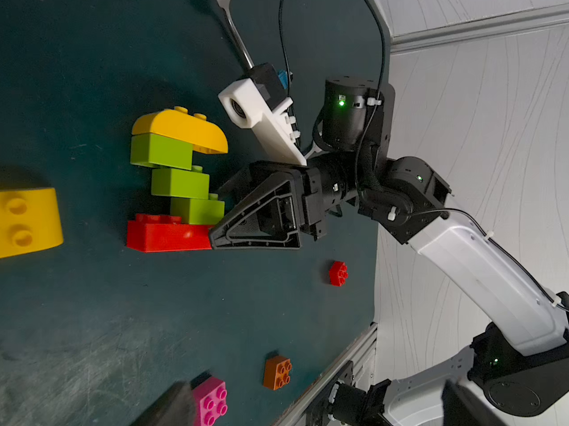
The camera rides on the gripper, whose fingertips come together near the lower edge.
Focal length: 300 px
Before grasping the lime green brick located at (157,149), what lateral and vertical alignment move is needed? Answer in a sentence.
Aligning the claw with the lime green brick located at (157,149) in the gripper's own frame takes 115 millimeters left and 40 millimeters up.
